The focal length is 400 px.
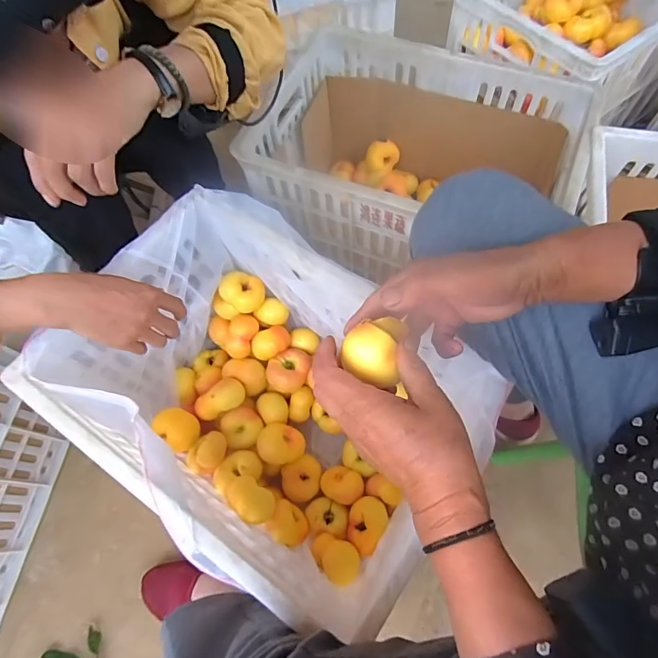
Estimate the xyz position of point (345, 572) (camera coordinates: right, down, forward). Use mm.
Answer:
(24, 342, 553)

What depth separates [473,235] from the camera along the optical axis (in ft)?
1.12

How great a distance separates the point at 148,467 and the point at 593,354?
45.8 cm

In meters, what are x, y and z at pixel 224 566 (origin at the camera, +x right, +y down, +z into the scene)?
(-0.102, 0.232, 0.391)

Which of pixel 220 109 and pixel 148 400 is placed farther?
pixel 148 400

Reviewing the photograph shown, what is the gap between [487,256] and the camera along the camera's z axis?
294mm

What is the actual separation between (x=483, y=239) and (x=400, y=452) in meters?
0.20

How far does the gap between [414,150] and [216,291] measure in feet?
1.66

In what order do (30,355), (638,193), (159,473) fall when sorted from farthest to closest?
1. (638,193)
2. (30,355)
3. (159,473)

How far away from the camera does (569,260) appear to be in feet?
0.92

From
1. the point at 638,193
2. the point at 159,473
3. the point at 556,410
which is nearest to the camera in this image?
the point at 556,410

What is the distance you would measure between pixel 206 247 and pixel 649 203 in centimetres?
72.6

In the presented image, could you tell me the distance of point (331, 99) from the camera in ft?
2.65

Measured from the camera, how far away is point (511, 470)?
0.68m

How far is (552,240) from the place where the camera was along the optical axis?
289mm

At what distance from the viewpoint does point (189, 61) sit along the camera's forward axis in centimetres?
42.0

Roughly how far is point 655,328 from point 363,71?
0.85 m

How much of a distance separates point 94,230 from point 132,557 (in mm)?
536

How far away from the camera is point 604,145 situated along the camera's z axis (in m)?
0.59

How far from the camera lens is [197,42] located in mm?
413

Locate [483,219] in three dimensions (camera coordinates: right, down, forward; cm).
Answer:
(13.2, -9.3, 33.8)

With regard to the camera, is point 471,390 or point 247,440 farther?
point 247,440

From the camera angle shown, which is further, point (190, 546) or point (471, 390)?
point (471, 390)
